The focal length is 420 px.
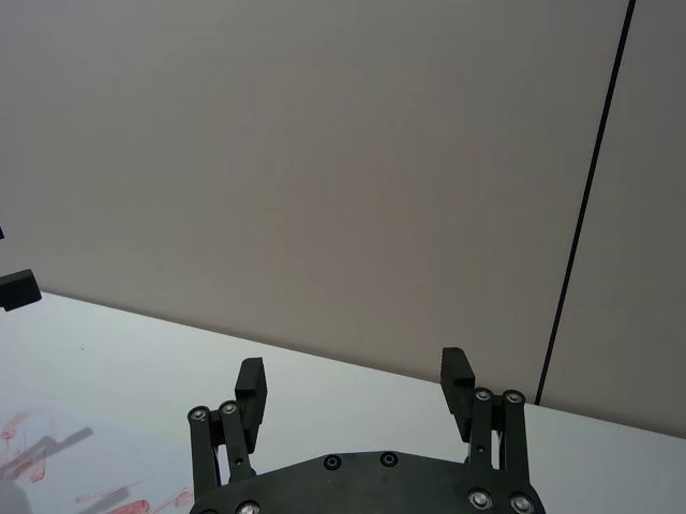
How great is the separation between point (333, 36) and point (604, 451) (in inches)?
18.93

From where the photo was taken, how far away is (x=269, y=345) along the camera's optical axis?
524 mm

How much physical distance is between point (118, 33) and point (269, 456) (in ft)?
1.596

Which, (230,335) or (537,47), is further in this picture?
(230,335)

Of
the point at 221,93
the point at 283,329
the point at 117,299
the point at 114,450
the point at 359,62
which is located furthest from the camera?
the point at 117,299

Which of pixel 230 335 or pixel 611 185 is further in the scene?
pixel 230 335

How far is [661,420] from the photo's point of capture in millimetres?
432

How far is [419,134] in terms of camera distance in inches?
16.60

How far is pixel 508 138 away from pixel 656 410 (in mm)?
321

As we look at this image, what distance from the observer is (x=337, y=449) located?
0.383m

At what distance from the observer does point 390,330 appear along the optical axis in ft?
1.600

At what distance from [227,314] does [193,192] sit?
0.524 feet

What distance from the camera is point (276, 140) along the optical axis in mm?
463

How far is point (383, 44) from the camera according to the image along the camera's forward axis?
1.339 feet

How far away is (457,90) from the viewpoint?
0.402 metres

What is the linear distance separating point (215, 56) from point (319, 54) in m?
0.120

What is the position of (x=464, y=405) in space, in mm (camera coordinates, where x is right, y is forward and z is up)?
(41, 145, -51)

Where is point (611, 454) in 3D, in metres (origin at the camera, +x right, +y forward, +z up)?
(0.252, 0.395, -0.187)

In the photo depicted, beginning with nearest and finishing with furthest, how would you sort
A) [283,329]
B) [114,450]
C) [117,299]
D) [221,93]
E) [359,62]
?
1. [114,450]
2. [359,62]
3. [221,93]
4. [283,329]
5. [117,299]

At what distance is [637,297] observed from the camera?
0.407 meters

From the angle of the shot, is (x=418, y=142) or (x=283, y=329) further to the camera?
(x=283, y=329)

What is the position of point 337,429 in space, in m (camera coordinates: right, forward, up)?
(-0.008, 0.404, -0.166)

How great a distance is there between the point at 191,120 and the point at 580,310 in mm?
471
